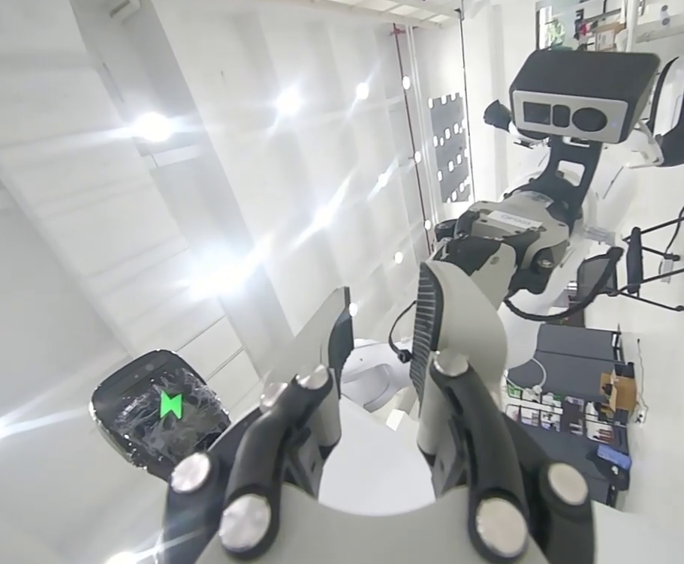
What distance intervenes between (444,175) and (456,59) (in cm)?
219.0

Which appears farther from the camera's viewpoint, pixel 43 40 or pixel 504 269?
pixel 43 40

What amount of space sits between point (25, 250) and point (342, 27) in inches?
223.71

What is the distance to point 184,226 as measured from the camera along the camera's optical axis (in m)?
4.559

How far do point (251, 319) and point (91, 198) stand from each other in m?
2.422

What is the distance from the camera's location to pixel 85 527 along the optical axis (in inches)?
148.91

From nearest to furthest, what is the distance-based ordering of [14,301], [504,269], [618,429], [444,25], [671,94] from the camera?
[504,269] → [671,94] → [14,301] → [618,429] → [444,25]

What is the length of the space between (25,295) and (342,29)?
594.6 cm

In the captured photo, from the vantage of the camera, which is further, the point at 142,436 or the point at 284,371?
the point at 142,436

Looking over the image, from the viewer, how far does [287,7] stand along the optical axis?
5266mm

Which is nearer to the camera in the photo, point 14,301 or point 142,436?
point 142,436

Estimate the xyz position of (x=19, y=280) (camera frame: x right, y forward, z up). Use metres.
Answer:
(-2.993, 3.491, 0.010)

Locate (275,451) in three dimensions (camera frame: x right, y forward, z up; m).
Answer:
(-0.014, 0.073, -0.037)

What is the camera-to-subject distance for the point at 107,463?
391.2 centimetres

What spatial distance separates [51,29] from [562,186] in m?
5.165

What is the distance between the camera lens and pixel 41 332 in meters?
3.587

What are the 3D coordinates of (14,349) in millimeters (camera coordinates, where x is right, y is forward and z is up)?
(-3023, 3469, -635)

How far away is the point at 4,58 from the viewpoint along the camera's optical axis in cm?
347.3

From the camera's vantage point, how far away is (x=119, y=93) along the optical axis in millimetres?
4142

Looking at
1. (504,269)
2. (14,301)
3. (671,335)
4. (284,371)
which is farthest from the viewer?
(14,301)

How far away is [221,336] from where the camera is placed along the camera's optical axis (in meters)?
4.944

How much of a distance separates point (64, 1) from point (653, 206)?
6.323 m

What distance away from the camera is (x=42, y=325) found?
3.586 m
